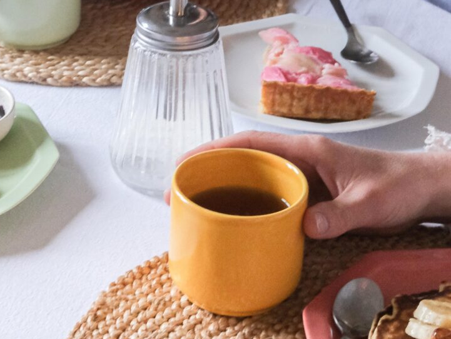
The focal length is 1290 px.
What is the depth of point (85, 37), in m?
1.12
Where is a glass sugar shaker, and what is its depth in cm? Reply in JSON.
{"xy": [169, 91], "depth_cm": 92.0}
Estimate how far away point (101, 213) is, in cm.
90.7
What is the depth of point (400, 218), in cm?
86.7
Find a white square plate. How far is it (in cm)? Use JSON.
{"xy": [383, 77], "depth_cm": 106.1}
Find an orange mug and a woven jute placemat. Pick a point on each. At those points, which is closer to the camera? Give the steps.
Orange mug: at (236, 241), depth: about 78.6 cm
Woven jute placemat: at (97, 29), depth: about 113.7 cm
Depths: 78.6 < 113.7
Answer: orange mug
